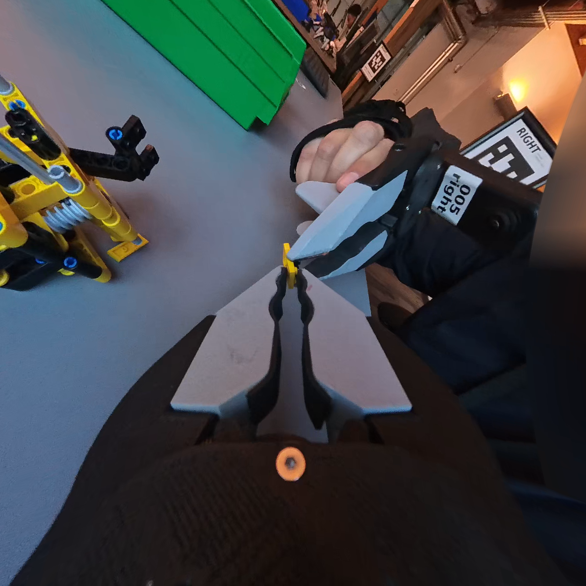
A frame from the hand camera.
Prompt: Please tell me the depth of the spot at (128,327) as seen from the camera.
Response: Roughly 5.2 inches.

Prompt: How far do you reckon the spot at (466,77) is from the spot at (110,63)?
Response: About 254.0 inches, straight-line.

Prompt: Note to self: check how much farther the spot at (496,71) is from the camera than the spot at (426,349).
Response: It's 141.8 inches farther away.

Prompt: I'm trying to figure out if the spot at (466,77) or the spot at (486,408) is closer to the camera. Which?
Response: The spot at (486,408) is in front.

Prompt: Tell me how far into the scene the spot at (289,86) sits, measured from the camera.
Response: Roughly 16.1 inches from the viewpoint.

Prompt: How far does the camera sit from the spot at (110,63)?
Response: Roughly 8.9 inches.

